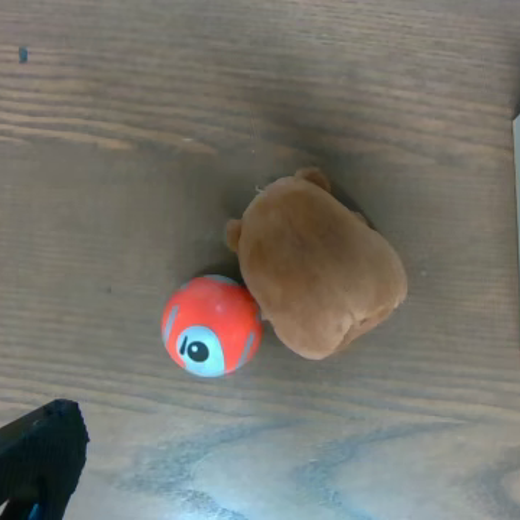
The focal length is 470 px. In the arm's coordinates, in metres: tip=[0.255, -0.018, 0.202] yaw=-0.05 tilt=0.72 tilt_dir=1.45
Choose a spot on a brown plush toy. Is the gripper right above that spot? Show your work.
Brown plush toy: pixel (322, 273)
Spot straight below the gripper: (276, 399)
Error right in the image ~ 0.021 m
Error up in the image ~ 0.063 m
Image right, in the arm's axes = (cos(yaw), sin(yaw)) = (cos(-0.05), sin(-0.05)) = (0.999, -0.050)
Image up, in the arm's axes = (-sin(yaw), cos(yaw)) = (0.050, 0.999)
Move = error right * image right + error up * image up = 0.021 * (0.999, -0.050) + 0.063 * (0.050, 0.999) = (0.024, 0.062) m
Goal = tip + move = (0.255, -0.018) + (0.024, 0.062) = (0.279, 0.044) m
Distance to move = sqrt(0.024**2 + 0.062**2) = 0.066 m
Lined up (within 0.02 m)? 0.066 >= 0.02, so no
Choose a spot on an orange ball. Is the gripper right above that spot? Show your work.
Orange ball: pixel (211, 318)
Spot straight below the gripper: (276, 399)
Error right in the image ~ -0.037 m
Error up in the image ~ 0.044 m
Image right, in the arm's axes = (cos(yaw), sin(yaw)) = (cos(-0.05), sin(-0.05)) = (0.999, -0.050)
Image up, in the arm's axes = (-sin(yaw), cos(yaw)) = (0.050, 0.999)
Move = error right * image right + error up * image up = -0.037 * (0.999, -0.050) + 0.044 * (0.050, 0.999) = (-0.035, 0.046) m
Goal = tip + move = (0.255, -0.018) + (-0.035, 0.046) = (0.220, 0.028) m
Distance to move = sqrt((-0.035)**2 + 0.046**2) = 0.058 m
Lined up (within 0.02 m)? 0.058 >= 0.02, so no
